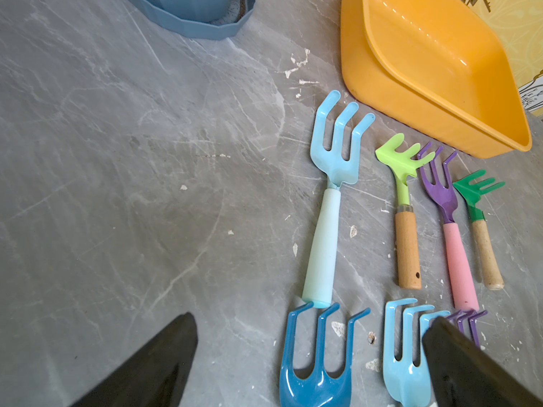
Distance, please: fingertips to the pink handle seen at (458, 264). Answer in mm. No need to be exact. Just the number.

283

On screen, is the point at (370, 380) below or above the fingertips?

below

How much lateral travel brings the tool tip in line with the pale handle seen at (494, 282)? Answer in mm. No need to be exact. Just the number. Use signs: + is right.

249

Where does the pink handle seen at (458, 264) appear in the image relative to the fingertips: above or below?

above

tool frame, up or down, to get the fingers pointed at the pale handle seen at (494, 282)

down

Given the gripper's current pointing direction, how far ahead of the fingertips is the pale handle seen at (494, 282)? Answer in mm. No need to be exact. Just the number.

170

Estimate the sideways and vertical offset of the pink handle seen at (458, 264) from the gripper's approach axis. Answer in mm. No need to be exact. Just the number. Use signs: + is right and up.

(191, -123)

